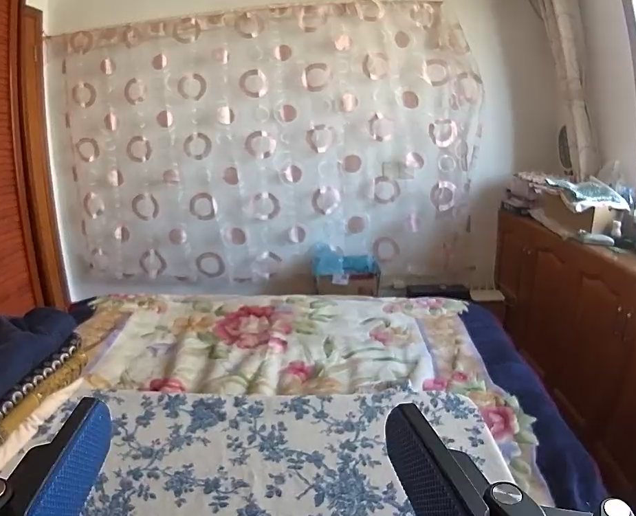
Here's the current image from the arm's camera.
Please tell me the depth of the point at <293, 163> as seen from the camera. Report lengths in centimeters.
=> 209.9
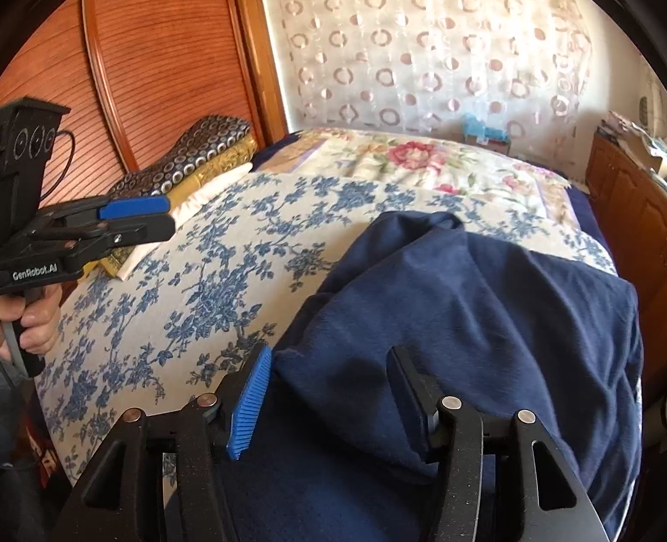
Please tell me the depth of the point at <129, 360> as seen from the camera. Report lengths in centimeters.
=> 17.9
